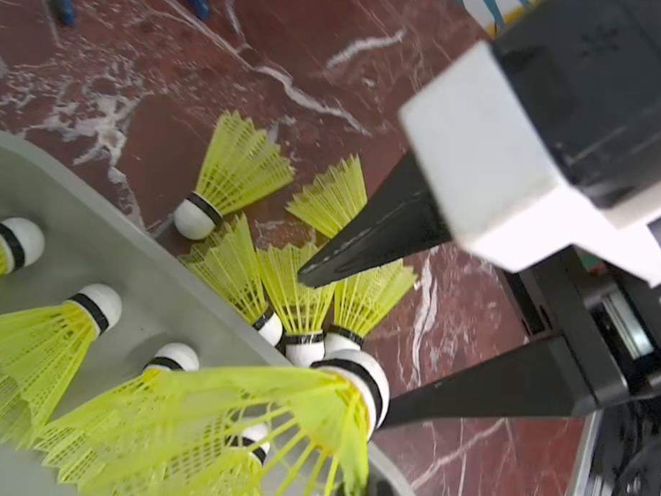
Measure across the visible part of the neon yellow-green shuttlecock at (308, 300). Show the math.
Physical span ≈ 3.9 cm
Edges: (276, 310), (333, 293)
Span in pixels = √((333 − 276)² + (310 − 293)²) = 59 px
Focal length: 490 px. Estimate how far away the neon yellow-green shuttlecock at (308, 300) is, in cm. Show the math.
Depth = focal length × physical span / span in pixels = 490 × 3.9 / 59 = 32.4 cm
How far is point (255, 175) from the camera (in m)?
0.324
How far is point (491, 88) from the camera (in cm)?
8.5
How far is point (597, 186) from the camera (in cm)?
7.8
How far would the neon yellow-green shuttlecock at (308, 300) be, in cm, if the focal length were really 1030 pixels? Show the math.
Depth = focal length × physical span / span in pixels = 1030 × 3.9 / 59 = 68.1 cm
